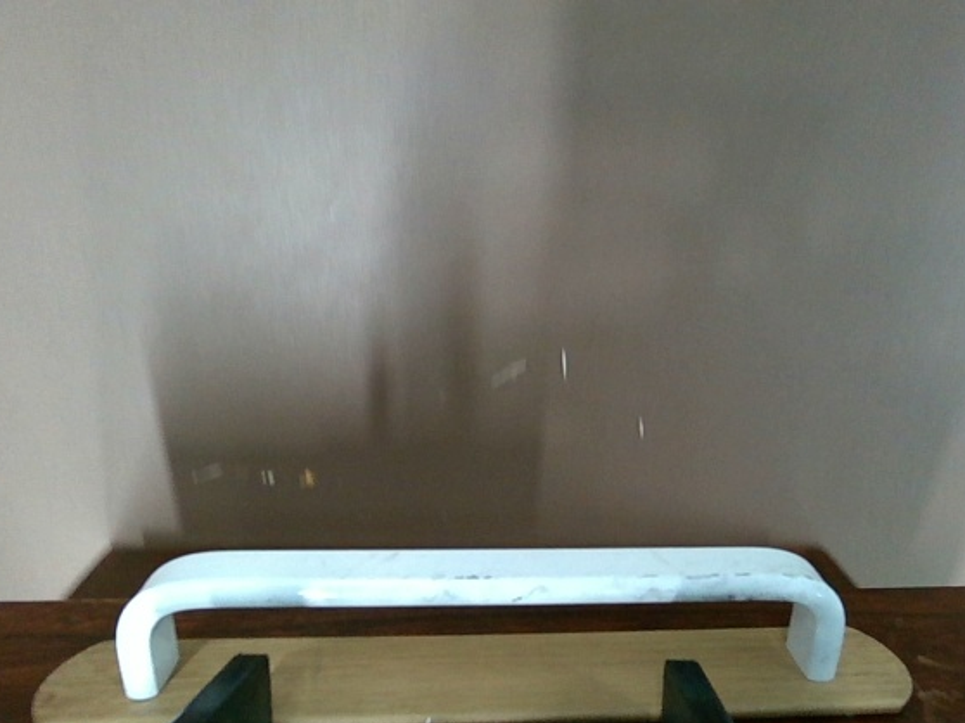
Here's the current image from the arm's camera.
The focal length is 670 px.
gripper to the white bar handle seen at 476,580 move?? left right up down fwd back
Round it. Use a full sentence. Reaching the white bar handle seen at 476,580 means the fingers travel 0 centimetres right, 2 centimetres up and 0 centimetres forward.
